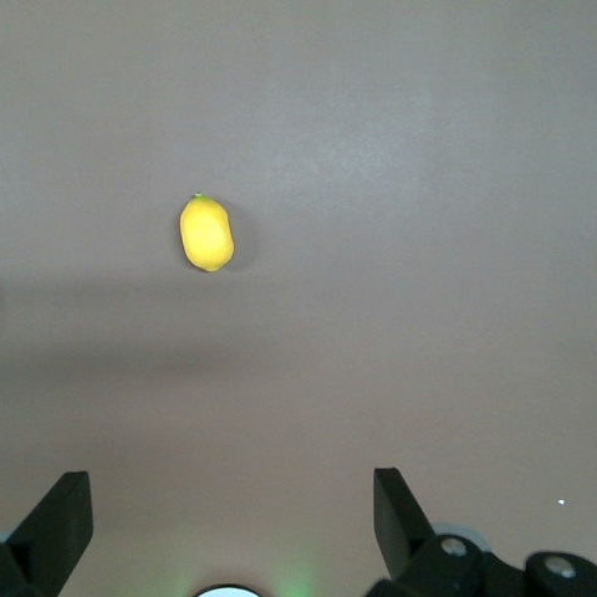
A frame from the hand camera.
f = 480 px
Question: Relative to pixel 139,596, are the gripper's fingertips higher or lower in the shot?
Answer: The gripper's fingertips are higher in the shot.

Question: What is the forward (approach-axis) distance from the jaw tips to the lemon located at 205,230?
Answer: 385 mm ahead.

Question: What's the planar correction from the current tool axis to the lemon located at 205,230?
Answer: Shift 52 mm left and 93 mm up.

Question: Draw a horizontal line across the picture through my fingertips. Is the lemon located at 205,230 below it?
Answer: No.

